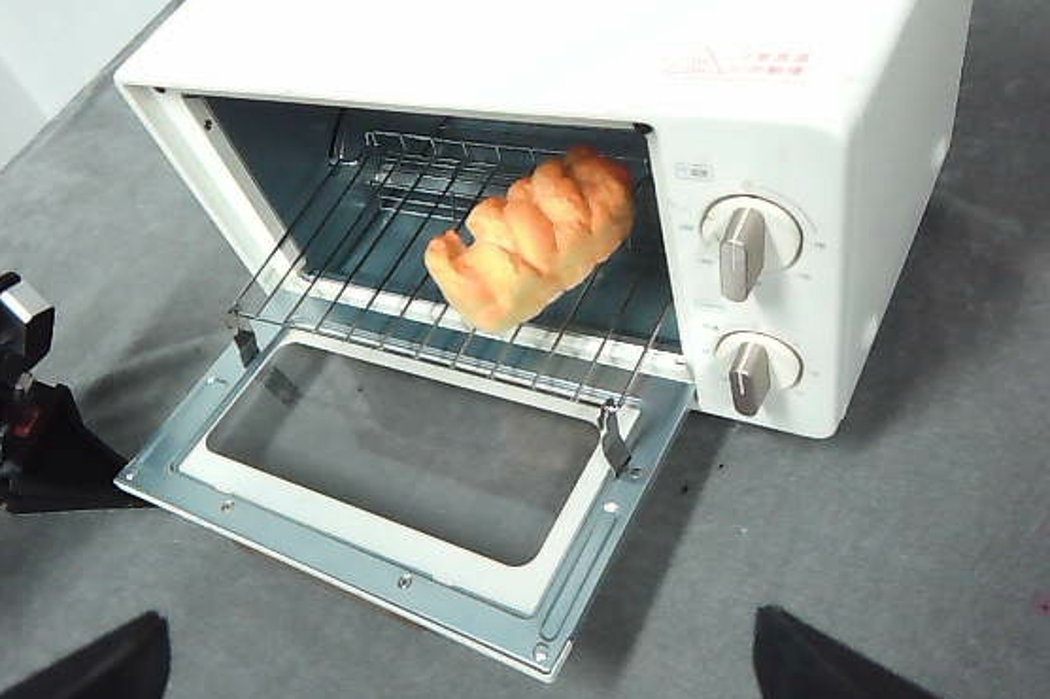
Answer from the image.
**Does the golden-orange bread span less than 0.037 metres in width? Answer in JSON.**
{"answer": false}

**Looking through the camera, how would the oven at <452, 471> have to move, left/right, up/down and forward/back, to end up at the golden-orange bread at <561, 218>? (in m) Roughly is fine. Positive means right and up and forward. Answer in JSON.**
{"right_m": 0.05, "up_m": 0.12, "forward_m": -0.09}

